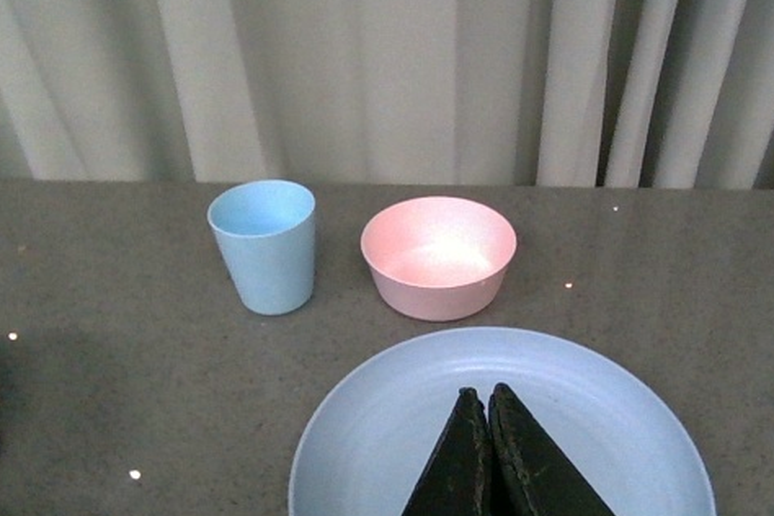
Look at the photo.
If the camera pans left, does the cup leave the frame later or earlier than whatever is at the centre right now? later
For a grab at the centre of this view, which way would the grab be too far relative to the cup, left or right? right
